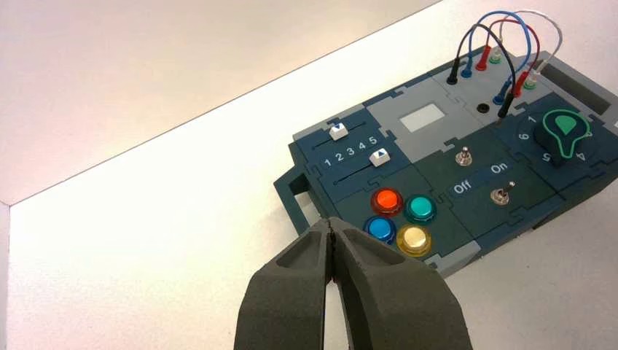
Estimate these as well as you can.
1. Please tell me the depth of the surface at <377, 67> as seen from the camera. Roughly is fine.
55 centimeters
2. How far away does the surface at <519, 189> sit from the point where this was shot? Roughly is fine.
32 centimeters
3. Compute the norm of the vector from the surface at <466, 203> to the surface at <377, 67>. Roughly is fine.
32 centimeters
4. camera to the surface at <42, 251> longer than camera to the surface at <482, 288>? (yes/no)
yes
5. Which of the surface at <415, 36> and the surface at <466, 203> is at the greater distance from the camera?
the surface at <415, 36>
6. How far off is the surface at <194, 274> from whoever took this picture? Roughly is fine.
41 centimeters
